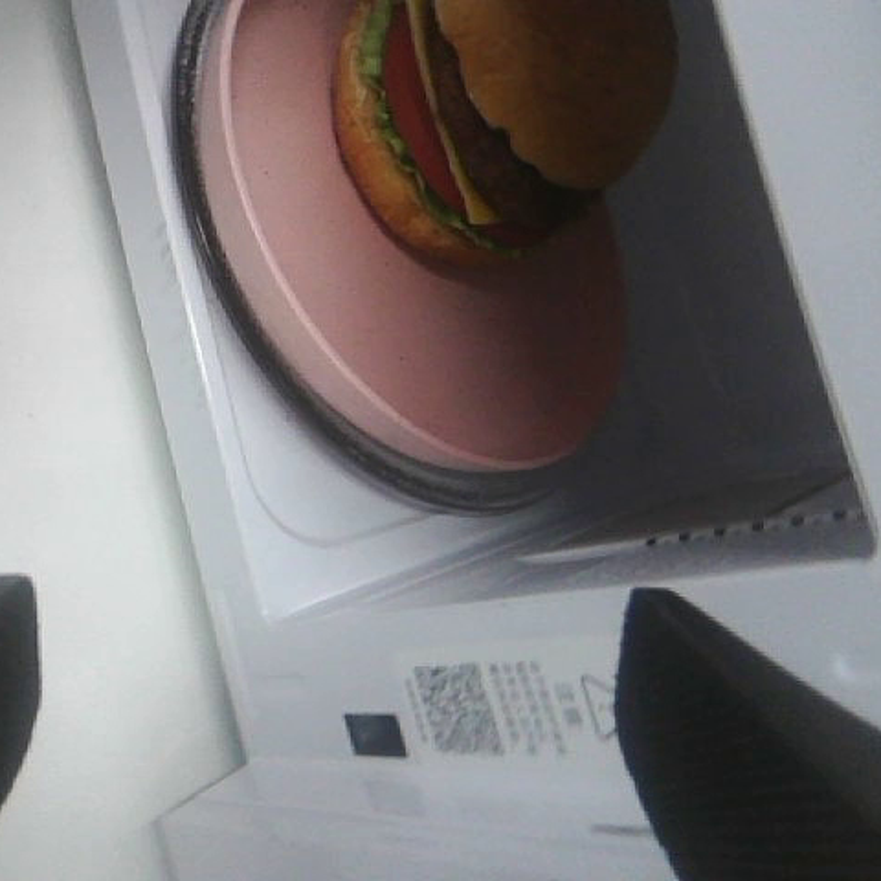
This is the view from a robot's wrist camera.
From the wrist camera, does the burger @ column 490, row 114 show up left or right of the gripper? For the burger @ column 490, row 114, it's right.
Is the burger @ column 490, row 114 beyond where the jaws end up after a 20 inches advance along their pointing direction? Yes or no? no
